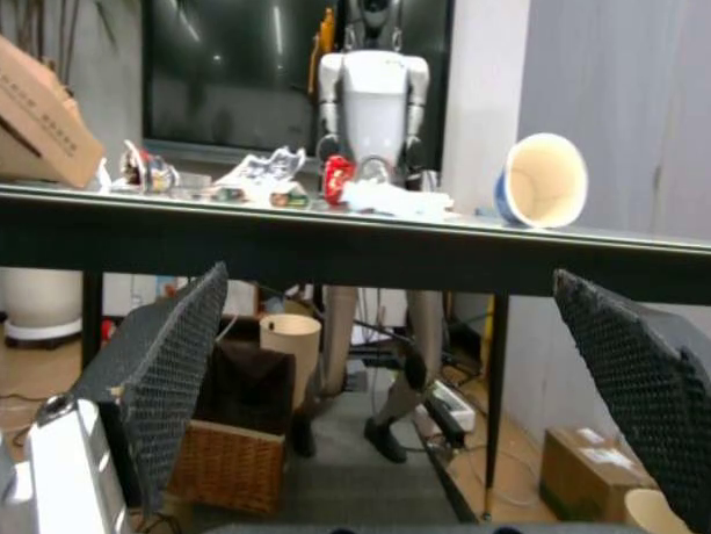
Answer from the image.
please estimate depth for the cup at (544, 179)
(Unit: metres) Digits only.
0.453
Which lies at the greater depth: the spot at pixel (0, 122) or the spot at pixel (706, 174)?
spot at pixel (706, 174)
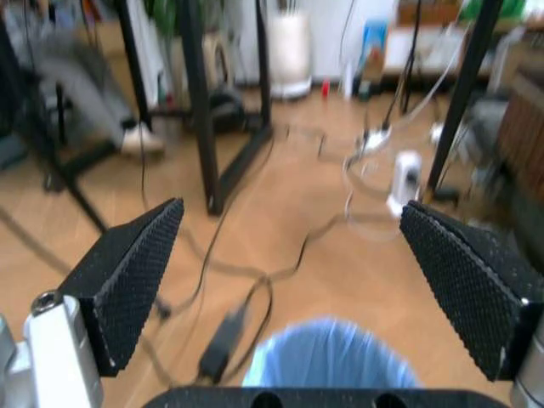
please estimate depth for the spot at pixel (255, 103)
(Unit: metres) Digits only.
2.290
Which lies at the greater depth: the spot at pixel (246, 195) or the spot at pixel (429, 60)?
spot at pixel (429, 60)
